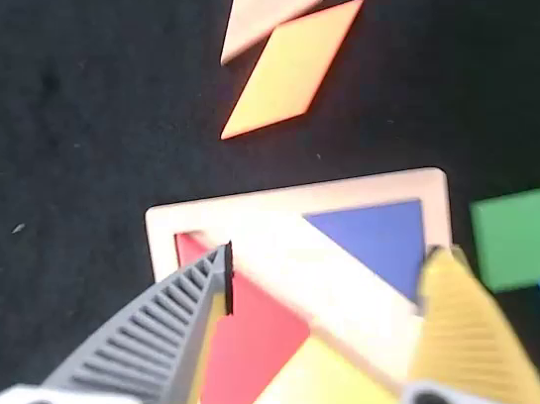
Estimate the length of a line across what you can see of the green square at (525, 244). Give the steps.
Real size ≈ 3.8 cm
Endpoints: (517, 194), (532, 284)
Size in pixels = √((532 − 517)² + (284 − 194)²) = 91 px
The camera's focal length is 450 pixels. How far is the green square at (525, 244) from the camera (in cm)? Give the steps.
Depth = focal length × real size / size in pixels = 450 × 3.8 / 91 = 18.8 cm
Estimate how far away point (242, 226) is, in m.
0.185
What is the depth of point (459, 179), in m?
0.186
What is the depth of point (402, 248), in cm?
18.7
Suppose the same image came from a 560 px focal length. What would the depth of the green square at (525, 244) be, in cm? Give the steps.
Depth = focal length × real size / size in pixels = 560 × 3.8 / 91 = 23.4 cm
